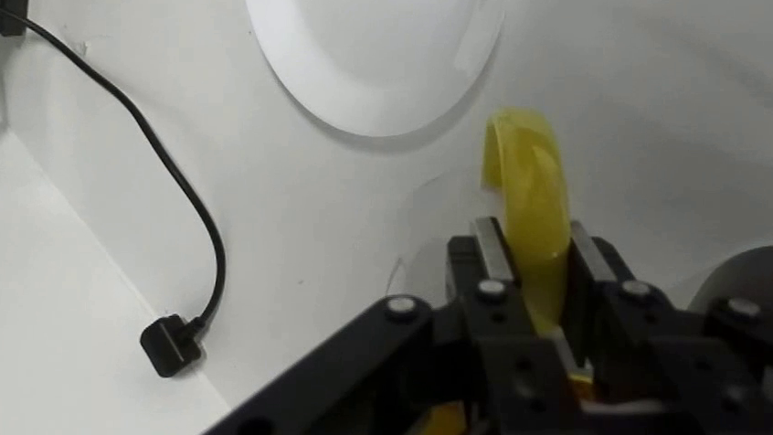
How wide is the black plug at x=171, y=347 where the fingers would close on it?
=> 2.1 in, roughly.
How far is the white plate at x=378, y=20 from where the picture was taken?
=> It's about 13.9 in away.
